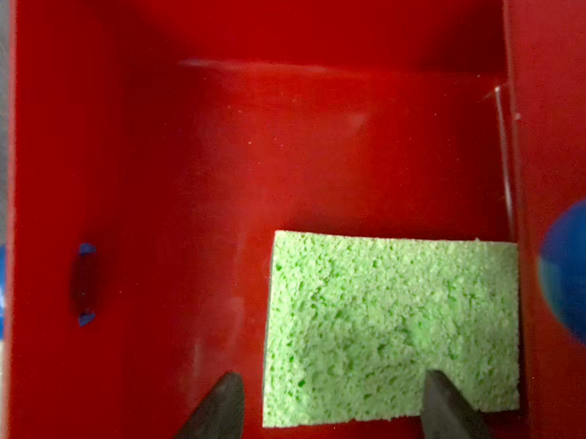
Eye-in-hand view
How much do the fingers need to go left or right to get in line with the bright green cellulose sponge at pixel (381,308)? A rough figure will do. For the fingers to line up with the bright green cellulose sponge at pixel (381,308), the hand should shift 2 centimeters to the right.
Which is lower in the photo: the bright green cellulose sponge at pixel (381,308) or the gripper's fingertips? In the photo, the gripper's fingertips appear lower than the bright green cellulose sponge at pixel (381,308).
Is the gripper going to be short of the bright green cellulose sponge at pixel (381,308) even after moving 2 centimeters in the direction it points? Yes.
